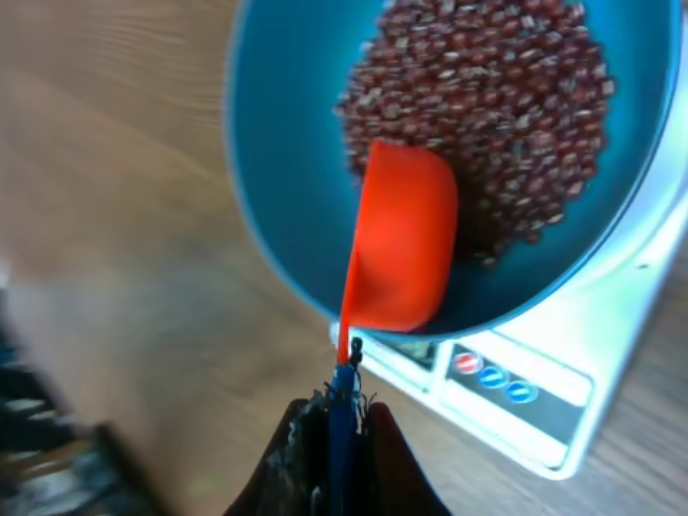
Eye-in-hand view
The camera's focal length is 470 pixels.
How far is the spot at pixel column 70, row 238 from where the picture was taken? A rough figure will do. 59 centimetres
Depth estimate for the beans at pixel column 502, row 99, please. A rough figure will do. 18 centimetres
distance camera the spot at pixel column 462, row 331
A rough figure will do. 15 centimetres
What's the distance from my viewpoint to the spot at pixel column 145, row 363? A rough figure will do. 50 centimetres
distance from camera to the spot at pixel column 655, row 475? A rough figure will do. 20 centimetres
